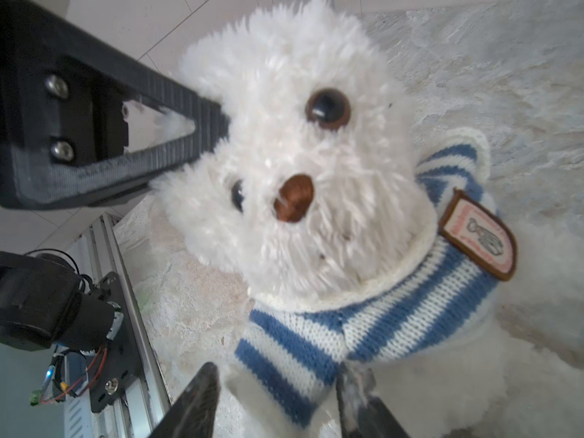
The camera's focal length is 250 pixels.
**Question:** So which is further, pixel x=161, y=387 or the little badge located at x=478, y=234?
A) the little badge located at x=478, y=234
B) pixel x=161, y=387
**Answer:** B)

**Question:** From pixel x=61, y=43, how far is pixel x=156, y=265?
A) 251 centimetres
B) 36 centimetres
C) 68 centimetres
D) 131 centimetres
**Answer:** B)

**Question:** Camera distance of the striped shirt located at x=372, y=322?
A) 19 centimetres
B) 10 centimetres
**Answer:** B)

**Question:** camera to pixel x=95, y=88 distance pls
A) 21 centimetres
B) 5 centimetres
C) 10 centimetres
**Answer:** C)

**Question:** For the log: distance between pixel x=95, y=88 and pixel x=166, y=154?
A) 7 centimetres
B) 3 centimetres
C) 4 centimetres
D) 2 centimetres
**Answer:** C)

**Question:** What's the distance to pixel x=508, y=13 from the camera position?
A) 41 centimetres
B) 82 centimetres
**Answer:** A)

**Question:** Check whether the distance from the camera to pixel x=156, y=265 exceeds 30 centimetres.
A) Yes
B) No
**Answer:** A)

